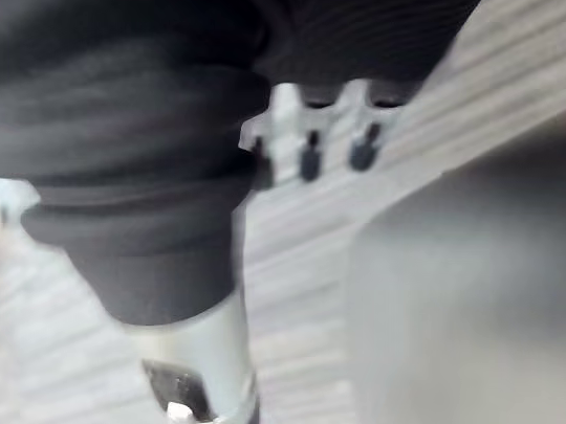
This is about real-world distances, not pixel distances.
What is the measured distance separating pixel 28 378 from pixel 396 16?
1270mm

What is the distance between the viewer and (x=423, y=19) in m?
0.081

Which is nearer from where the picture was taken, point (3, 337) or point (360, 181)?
point (360, 181)

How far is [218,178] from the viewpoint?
0.063 m

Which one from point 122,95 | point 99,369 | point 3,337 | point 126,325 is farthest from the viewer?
point 3,337

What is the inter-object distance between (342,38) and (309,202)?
1.594ft

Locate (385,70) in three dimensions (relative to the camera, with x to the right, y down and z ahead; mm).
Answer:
(33, -45, 101)

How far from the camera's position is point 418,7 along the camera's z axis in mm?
78

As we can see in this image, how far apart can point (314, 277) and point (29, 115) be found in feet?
1.739

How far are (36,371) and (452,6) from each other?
123.8 cm

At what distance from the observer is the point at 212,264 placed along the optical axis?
71 mm

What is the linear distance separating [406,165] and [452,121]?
8.9 cm

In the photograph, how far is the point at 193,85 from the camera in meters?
0.051

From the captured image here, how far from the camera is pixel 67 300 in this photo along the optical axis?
867mm

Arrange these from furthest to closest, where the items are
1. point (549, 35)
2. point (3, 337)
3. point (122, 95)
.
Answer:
1. point (3, 337)
2. point (549, 35)
3. point (122, 95)

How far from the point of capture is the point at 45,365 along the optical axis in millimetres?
883

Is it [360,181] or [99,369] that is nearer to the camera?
[360,181]

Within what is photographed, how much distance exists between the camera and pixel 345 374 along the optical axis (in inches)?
20.17

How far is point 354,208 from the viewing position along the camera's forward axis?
1.740 feet

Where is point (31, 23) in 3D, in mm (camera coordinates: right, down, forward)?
(-31, -23, 39)

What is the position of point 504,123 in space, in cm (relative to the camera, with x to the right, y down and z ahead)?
(31.2, -12.5, 44.6)

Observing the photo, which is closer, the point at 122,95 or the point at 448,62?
the point at 122,95

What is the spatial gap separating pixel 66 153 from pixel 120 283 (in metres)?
0.027
